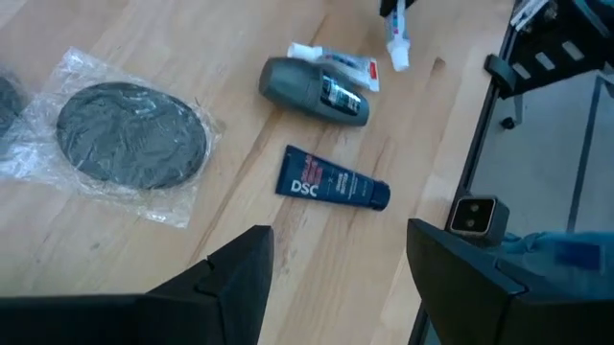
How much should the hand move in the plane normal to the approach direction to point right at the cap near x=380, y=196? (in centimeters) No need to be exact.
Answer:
right 5 centimeters; down 6 centimeters
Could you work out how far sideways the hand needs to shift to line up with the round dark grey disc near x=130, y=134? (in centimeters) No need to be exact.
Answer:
left 14 centimeters
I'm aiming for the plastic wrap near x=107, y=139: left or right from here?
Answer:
left
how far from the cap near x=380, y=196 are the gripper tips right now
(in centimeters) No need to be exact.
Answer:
19 centimeters
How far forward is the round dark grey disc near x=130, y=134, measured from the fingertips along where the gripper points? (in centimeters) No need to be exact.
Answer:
13 centimeters
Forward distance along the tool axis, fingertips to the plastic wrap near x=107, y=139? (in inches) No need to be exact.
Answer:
5 inches
